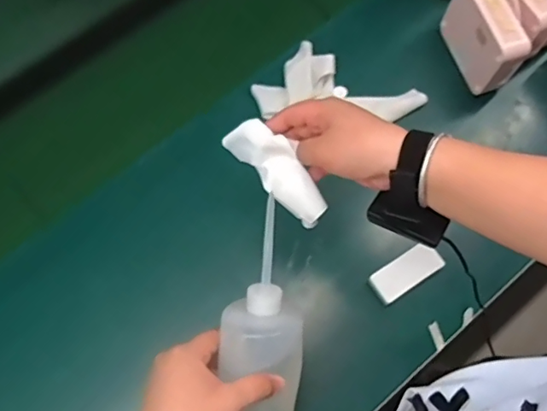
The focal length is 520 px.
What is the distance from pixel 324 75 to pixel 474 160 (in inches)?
13.90

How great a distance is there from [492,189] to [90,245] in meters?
0.52

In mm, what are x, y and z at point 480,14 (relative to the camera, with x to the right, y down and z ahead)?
(261, -239, 667)

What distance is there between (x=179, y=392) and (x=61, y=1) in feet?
2.43

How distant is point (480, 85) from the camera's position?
71.1 cm

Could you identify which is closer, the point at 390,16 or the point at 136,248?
the point at 136,248

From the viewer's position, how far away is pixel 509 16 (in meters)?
0.67

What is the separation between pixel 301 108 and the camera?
18.99 inches

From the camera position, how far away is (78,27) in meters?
0.94

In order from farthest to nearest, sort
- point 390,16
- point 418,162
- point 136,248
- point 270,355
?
1. point 390,16
2. point 136,248
3. point 270,355
4. point 418,162

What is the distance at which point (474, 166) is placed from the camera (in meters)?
0.41

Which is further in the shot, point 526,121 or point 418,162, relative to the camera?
point 526,121

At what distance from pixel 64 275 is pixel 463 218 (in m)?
0.51

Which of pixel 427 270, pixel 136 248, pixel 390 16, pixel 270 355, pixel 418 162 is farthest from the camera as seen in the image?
pixel 390 16

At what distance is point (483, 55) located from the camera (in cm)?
68.7

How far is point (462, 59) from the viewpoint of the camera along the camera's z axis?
73.3 centimetres

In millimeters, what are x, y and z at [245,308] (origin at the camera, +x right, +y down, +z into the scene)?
(-26, 94, 474)

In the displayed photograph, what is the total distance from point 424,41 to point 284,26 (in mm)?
210

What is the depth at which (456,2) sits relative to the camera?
0.71m

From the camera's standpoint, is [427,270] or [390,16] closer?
[427,270]

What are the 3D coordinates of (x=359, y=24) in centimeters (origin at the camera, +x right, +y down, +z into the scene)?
(13.2, -27.5, 81.2)

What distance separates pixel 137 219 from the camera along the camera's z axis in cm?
72.8

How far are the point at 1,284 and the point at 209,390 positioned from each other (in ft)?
1.25
